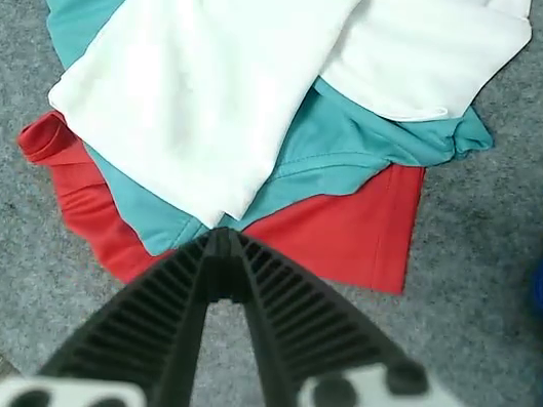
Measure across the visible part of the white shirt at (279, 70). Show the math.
True size: about 25.2 cm
Edges: (67, 70), (495, 70)
Size in pixels = 495 - 67 = 428 px
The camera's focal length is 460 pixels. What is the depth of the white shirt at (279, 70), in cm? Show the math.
Depth = focal length * true size / size in pixels = 460 * 25.2 / 428 = 27.1 cm
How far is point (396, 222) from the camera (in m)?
0.276
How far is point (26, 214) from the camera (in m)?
0.327
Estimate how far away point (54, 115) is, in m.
0.294
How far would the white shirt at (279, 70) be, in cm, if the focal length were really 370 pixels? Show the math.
Depth = focal length * true size / size in pixels = 370 * 25.2 / 428 = 21.8 cm
